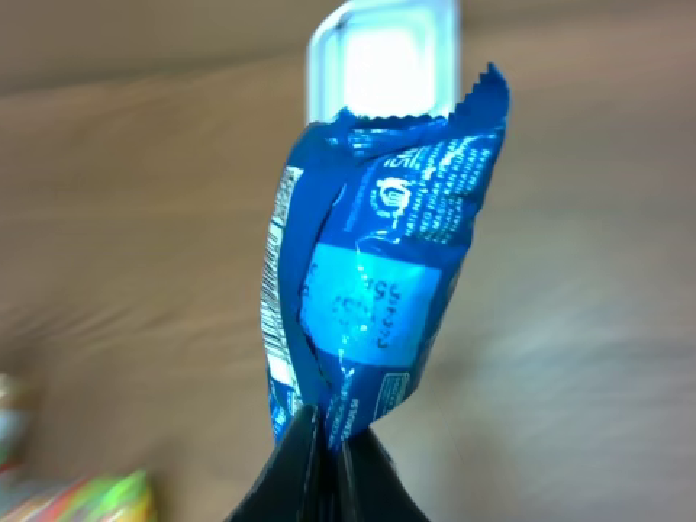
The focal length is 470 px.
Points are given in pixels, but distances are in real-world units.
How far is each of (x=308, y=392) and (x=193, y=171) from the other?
38.3 centimetres

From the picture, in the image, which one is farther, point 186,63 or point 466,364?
point 186,63

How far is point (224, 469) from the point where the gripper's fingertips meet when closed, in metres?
0.273

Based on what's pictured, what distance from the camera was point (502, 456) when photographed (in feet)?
0.938

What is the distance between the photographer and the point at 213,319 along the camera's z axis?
1.215ft

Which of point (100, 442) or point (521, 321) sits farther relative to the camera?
point (100, 442)

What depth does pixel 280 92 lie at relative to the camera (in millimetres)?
430

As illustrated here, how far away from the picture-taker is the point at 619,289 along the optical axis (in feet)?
0.980

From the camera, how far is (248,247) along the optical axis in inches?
15.11

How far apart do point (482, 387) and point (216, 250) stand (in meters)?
0.233

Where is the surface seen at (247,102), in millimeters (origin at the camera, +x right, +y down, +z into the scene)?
(-95, -150, 438)

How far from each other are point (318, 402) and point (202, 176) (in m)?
0.377

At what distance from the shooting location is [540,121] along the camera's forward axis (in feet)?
1.149

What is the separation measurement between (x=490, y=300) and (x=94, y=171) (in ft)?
1.310

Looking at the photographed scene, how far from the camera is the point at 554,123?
0.346 meters

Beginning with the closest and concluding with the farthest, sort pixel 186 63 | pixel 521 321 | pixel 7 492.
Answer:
pixel 521 321, pixel 7 492, pixel 186 63

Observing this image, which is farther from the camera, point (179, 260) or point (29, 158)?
point (29, 158)

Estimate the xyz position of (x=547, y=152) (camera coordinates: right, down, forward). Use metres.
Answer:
(0.142, -0.077, 0.341)

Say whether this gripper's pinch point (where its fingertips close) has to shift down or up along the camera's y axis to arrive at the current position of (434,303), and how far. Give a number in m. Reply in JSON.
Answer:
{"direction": "up", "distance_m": 0.027}

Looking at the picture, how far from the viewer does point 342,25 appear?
31.9 centimetres

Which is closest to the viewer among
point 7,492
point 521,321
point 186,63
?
point 521,321

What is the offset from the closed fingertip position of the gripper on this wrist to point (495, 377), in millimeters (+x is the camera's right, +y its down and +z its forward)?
(97, 39, 207)

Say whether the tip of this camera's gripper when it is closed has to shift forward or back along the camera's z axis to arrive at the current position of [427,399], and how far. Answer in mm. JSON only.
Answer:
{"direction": "forward", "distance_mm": 213}

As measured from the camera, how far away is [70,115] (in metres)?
0.506

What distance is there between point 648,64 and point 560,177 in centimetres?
10.6

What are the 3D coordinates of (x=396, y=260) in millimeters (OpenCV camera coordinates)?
(8, 0, 79)

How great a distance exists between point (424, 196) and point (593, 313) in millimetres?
263
